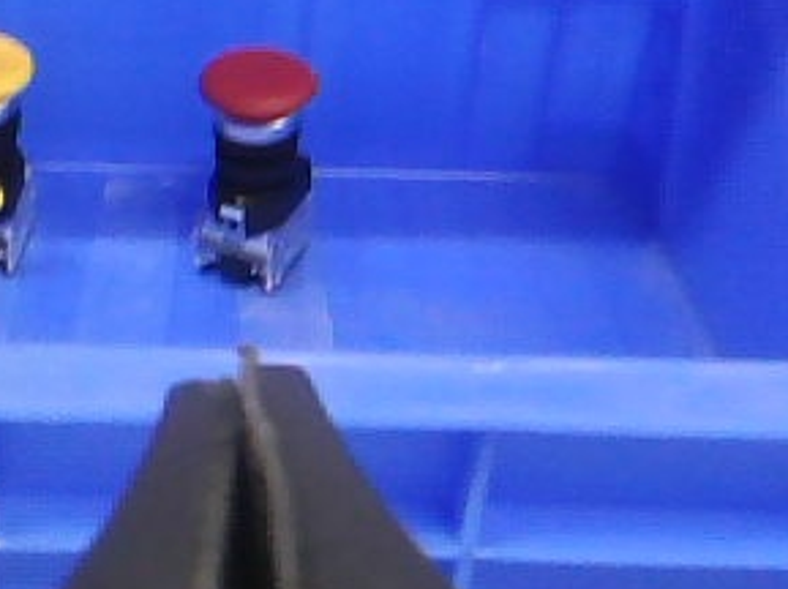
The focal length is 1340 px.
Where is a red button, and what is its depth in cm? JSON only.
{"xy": [257, 85], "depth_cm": 43.3}
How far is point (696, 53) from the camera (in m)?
0.459
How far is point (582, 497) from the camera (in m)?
0.187
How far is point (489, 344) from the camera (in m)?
0.444
